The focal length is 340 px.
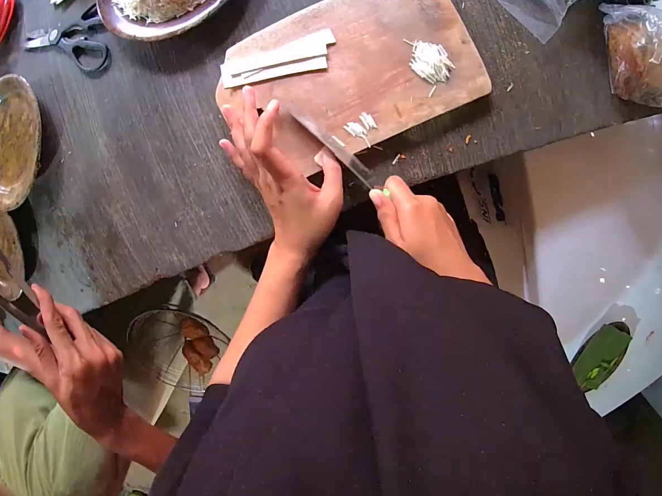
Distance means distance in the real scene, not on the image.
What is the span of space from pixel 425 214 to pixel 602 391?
2.851ft

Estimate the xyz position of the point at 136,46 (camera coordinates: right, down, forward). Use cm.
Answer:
(-22.0, -23.1, 29.3)

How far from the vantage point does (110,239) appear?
37.3 cm

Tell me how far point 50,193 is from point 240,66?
31.6 centimetres

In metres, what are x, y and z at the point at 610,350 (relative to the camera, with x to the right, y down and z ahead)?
(0.620, 0.223, 0.546)

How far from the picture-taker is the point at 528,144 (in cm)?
34.5

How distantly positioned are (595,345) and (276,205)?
2.243 feet

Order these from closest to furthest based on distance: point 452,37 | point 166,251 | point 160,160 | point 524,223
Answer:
point 452,37 < point 160,160 < point 166,251 < point 524,223

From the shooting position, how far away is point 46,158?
0.330 meters

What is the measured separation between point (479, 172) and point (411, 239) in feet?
1.370

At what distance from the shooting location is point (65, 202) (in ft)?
1.160

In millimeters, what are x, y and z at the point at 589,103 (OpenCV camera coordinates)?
(333, -190, 318)

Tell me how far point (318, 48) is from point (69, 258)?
0.421 metres

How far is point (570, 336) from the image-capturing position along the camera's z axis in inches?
20.97

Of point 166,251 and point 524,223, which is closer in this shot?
point 166,251

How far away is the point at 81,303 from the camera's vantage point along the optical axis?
1.325 feet

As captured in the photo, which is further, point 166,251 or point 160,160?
point 166,251

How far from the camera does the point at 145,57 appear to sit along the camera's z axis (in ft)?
0.983

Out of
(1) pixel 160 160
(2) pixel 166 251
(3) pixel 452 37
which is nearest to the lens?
(3) pixel 452 37

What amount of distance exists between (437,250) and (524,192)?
299mm

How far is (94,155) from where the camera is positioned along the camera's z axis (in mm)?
333

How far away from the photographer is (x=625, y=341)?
0.540 m
